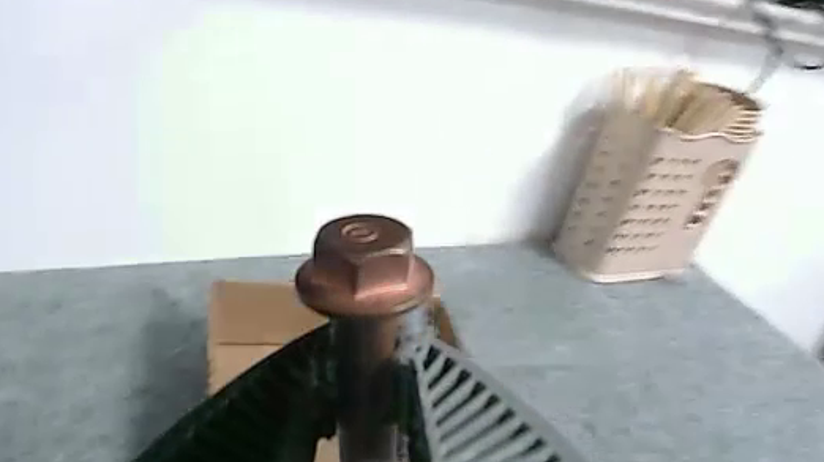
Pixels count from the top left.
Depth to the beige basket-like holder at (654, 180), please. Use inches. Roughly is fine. 25
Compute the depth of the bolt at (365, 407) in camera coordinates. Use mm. 114
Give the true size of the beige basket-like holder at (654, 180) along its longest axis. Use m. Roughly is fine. 0.21
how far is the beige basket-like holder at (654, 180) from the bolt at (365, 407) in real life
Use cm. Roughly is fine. 57
